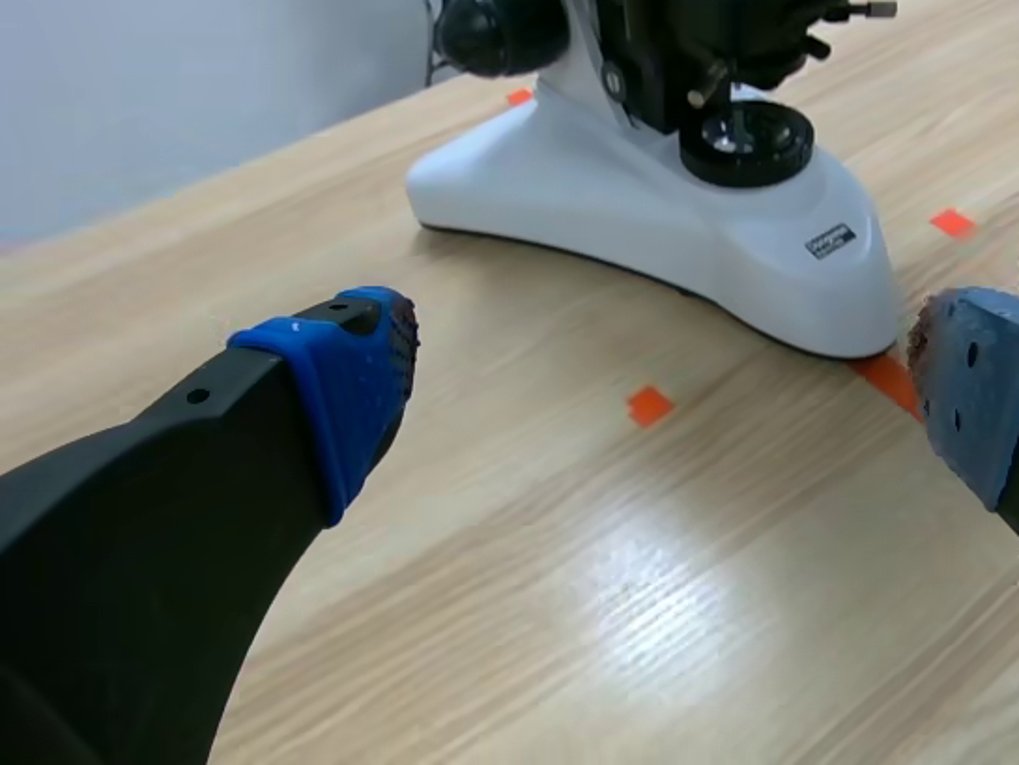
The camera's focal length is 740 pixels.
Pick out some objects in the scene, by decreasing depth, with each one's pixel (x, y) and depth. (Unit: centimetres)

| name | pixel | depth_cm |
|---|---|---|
| orange tape piece | [950, 221] | 42.1 |
| orange tape piece | [647, 406] | 35.3 |
| orange tape piece | [887, 375] | 34.9 |

